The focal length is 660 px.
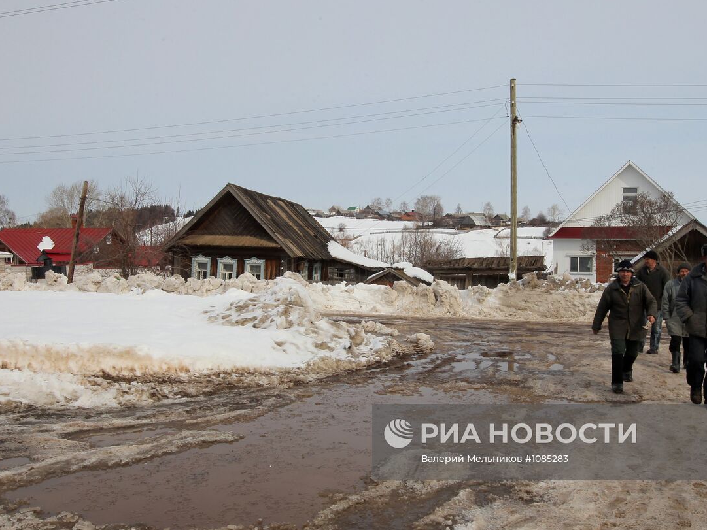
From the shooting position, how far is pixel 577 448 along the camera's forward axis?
5.76 metres

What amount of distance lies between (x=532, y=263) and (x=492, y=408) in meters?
31.6

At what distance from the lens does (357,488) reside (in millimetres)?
4863

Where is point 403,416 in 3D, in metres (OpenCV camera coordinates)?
(0.54, 1.61, 7.04)

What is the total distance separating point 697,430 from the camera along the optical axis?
20.6 ft

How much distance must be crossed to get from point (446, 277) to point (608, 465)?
31678mm

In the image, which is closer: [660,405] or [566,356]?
[660,405]

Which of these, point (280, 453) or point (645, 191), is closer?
point (280, 453)

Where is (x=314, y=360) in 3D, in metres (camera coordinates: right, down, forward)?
(-0.59, 1.48, 10.30)

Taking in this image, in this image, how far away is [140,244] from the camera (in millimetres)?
41188

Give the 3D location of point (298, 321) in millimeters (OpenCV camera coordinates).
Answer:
(-968, 995, 11778)

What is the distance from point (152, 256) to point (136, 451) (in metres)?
30.7

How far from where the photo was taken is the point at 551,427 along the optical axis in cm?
640

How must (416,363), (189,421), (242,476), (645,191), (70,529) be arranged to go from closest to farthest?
(70,529) < (242,476) < (189,421) < (416,363) < (645,191)

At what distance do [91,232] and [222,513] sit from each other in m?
55.3

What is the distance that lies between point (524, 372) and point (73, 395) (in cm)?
624

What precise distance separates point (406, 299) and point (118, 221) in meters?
19.9

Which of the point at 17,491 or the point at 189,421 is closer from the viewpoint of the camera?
the point at 17,491

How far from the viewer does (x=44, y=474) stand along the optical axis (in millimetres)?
5049

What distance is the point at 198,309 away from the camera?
1261cm

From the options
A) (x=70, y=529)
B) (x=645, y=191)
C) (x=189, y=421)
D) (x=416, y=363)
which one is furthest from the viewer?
(x=645, y=191)

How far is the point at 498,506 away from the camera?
441cm

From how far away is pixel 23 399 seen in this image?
757 cm
